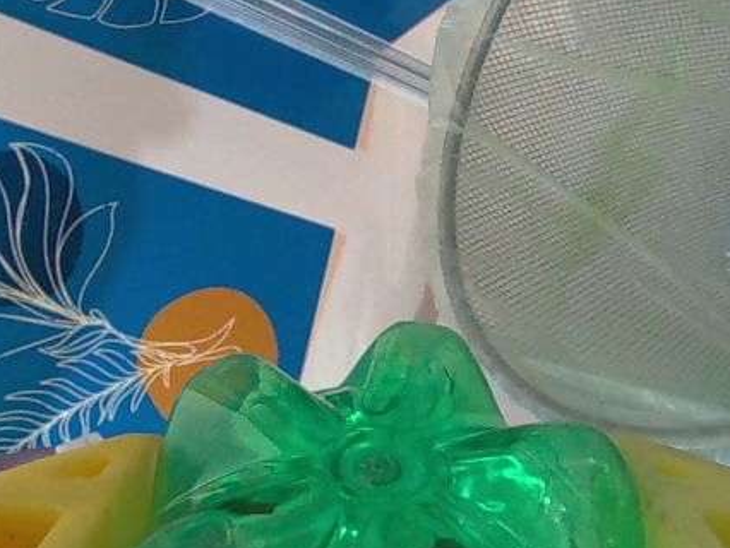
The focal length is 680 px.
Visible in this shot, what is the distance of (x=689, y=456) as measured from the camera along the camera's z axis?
0.085m

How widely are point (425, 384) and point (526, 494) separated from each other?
2.1 centimetres

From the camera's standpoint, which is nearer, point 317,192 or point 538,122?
point 538,122

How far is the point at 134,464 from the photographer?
3.24 inches

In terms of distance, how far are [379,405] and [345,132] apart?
79.8 cm

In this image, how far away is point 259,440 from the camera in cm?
8.0

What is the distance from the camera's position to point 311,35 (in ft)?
2.713

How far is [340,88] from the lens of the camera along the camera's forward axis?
2.811 feet

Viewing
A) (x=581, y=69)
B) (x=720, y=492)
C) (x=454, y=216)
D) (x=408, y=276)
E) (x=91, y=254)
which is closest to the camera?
(x=720, y=492)

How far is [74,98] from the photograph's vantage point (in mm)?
712

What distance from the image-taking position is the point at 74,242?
0.706 metres

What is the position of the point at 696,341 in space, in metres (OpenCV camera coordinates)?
(0.163, 0.033, 0.331)

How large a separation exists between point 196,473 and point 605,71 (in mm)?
321

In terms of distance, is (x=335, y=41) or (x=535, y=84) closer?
(x=535, y=84)

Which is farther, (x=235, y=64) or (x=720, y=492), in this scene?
(x=235, y=64)

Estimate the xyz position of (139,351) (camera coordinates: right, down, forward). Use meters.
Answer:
(-0.241, 0.083, 0.729)

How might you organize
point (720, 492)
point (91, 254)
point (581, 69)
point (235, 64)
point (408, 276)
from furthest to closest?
point (408, 276) > point (235, 64) > point (91, 254) > point (581, 69) > point (720, 492)

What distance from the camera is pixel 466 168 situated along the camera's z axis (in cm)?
32.0

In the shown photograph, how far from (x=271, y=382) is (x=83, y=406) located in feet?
2.255

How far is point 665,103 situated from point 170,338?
56.6cm

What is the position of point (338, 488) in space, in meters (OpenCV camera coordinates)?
(-0.003, 0.023, 0.075)

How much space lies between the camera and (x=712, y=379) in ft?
1.011
